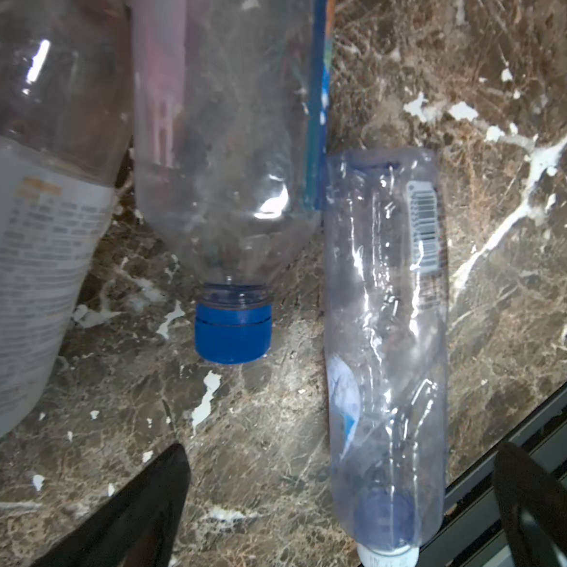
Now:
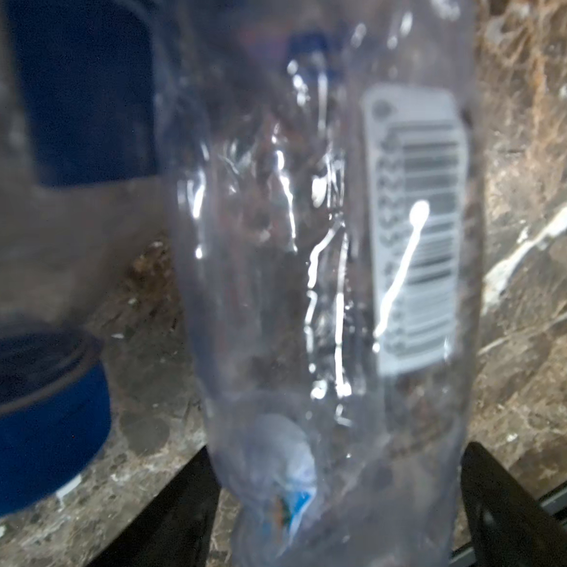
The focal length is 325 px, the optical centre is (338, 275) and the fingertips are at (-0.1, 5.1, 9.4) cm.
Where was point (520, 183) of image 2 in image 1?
[468, 221]
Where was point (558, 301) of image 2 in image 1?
[498, 288]
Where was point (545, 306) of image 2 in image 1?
[492, 290]
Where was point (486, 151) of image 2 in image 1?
[449, 205]
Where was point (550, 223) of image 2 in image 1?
[487, 242]
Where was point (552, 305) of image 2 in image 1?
[496, 290]
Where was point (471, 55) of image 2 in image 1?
[437, 162]
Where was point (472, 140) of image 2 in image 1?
[437, 196]
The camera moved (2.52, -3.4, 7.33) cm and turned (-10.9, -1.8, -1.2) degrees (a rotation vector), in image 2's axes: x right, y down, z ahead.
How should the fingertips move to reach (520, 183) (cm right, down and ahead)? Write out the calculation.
In image 1: (468, 221)
Lens distortion: small
Without the rotation = (468, 221) rotated by (10.9, 1.8, 1.2) degrees = (489, 156)
Shift in x = 489 - 520 = -31 px
Pixels from centre = 489 - 338 = 151 px
Depth = (focal length * move right - pixels from centre * move ahead) / shift = (325 * 2.52 - 151 * 7.33) / (-31) = (819 - 1106.83) / (-31) = -287.83 / (-31) = 9.3 cm
Right of the camera ~ 5.2 cm
Down from the camera ~ -2.5 cm
From the fingertips = (right, down, depth) - fingertips = (5.2, -2.5, 9.3) - (-0.1, 5.1, 9.4) = (5.3, -7.6, -0.1) cm
If I closed now, would that point be between the fingertips? no
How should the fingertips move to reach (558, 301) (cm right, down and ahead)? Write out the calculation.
In image 1: (498, 288)
Lens distortion: small
Without the rotation = (498, 288) rotated by (10.9, 1.8, 1.2) degrees = (513, 229)
Shift in y = 229 - 301 = -72 px
Pixels from centre = 229 - 275 = -46 px
Depth = (focal length * move down - pixels from centre * move ahead) / shift = (325 * (-3.4) - (-46) * 7.33) / (-72) = (-1105 - (-337.18)) / (-72) = -767.82 / (-72) = 10.7 cm
Right of the camera = (x - centre x) * depth / focal length = (558 - 338) * 10.7 / 325 = 7.2 cm
Down from the camera = (y - centre y) * depth / focal length = (301 - 275) * 10.7 / 325 = 0.9 cm
From the fingertips = (right, down, depth) - fingertips = (7.2, 0.9, 10.7) - (-0.1, 5.1, 9.4) = (7.3, -4.2, 1.3) cm
If I closed now, would that point be between the fingertips? no
